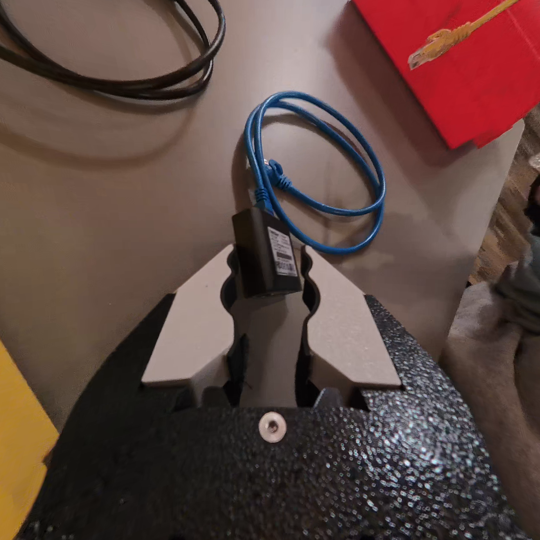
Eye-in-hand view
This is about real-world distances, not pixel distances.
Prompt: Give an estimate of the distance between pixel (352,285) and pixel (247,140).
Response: Close to 14.4 cm.

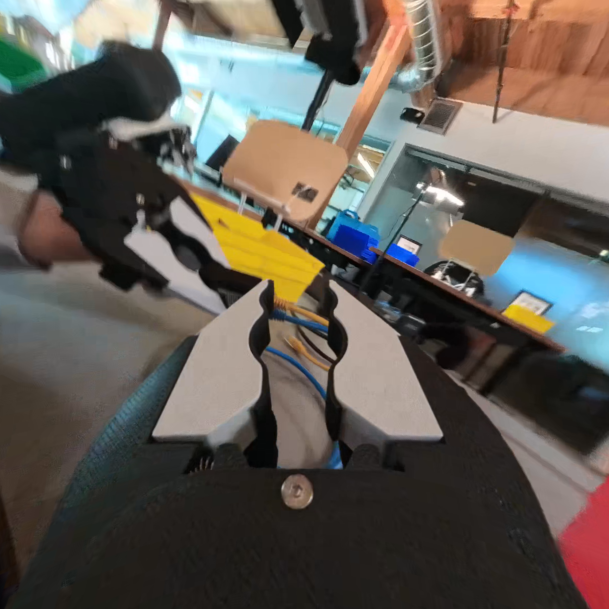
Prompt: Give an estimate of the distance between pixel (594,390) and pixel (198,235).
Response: Close to 436.7 cm.

